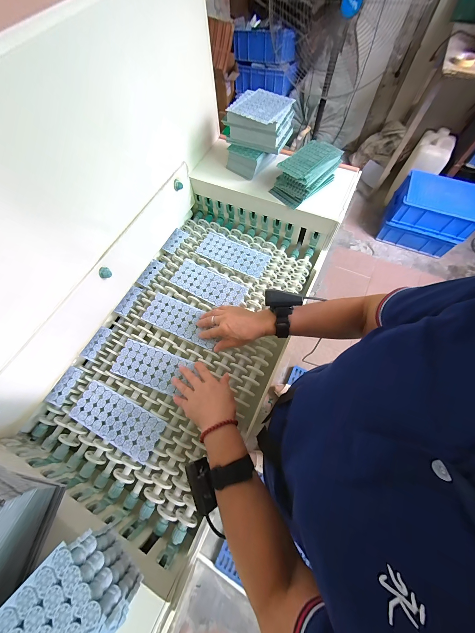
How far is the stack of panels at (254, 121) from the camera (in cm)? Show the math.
Endpoints: (226, 109), (291, 128)
Real size ~ 16.4 cm
Apparent size = sqrt((291 - 226)**2 + (128 - 109)**2) = 68 px
Focal length ~ 230 px
Depth = focal length * real size / apparent size = 230 * 16.4 / 68 = 55.5 cm
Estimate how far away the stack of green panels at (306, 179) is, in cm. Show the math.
Endpoints: (273, 196), (337, 148)
Real size ~ 19.6 cm
Apparent size = sqrt((337 - 273)**2 + (196 - 148)**2) = 80 px
Depth = focal length * real size / apparent size = 230 * 19.6 / 80 = 56.4 cm
